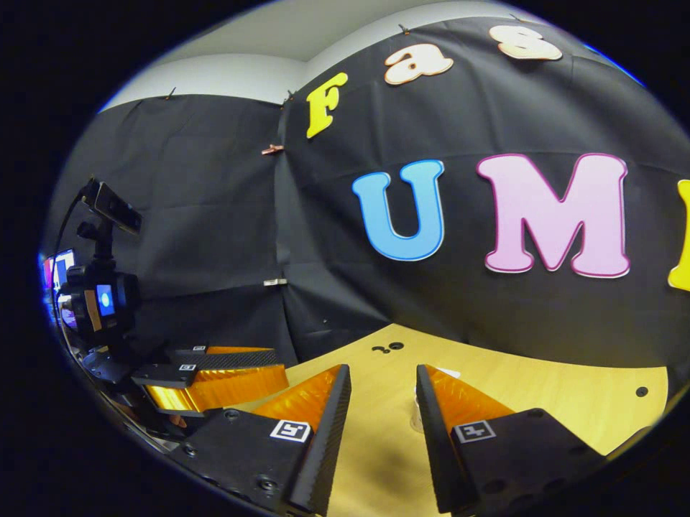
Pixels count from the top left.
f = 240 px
distance from camera to point (426, 418) ... 8 cm
point (312, 169) compared to point (307, 249), nearer ... point (312, 169)
nearer of point (403, 362) and point (543, 315) ... point (543, 315)
range to point (465, 240) ... 51 cm
